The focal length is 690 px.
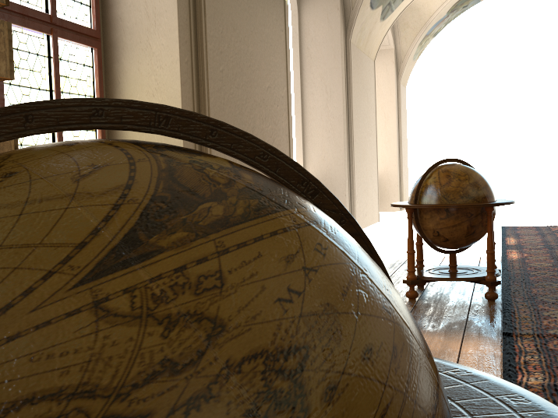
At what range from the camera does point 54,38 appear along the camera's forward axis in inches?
258

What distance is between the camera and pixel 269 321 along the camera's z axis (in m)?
0.63

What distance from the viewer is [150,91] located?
7342 mm

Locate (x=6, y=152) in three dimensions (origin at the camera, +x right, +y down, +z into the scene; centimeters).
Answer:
(-32, -7, 82)

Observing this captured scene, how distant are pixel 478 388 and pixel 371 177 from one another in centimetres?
1626

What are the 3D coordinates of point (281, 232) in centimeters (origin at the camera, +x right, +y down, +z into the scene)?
(0, 2, 73)

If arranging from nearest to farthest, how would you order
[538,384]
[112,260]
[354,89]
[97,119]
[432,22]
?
[112,260] < [97,119] < [538,384] < [354,89] < [432,22]

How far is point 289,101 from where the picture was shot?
10629mm

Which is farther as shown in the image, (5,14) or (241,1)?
(241,1)

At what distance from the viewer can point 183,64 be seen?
730 cm

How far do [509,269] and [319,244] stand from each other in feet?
27.9

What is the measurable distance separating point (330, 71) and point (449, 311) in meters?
9.20

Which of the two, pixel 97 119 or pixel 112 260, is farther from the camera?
pixel 97 119

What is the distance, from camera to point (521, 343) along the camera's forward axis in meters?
5.06

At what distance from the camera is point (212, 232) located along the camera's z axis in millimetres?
675

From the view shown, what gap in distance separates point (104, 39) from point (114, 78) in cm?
43

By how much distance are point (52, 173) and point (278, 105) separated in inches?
374

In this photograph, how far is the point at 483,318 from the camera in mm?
6066

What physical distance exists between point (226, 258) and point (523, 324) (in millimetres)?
5511

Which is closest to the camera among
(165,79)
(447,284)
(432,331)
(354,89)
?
(432,331)

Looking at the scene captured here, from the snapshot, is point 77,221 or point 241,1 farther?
point 241,1

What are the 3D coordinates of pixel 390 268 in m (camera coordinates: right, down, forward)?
(1.53, 0.81, 9.44)

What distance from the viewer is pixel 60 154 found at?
0.77 meters
